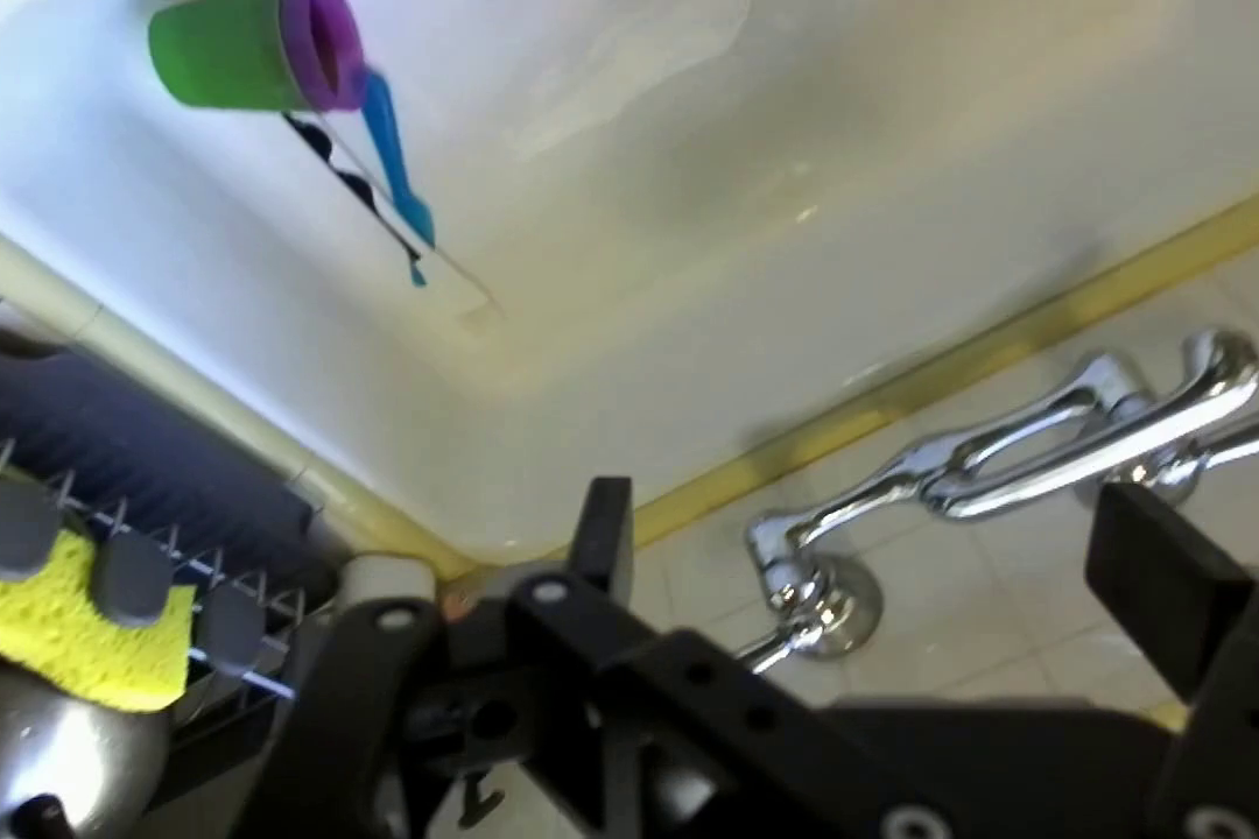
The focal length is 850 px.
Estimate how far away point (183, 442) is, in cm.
51.2
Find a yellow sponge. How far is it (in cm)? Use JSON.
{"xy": [30, 621], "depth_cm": 39.7}
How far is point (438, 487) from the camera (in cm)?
66.1
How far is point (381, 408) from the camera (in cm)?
64.0
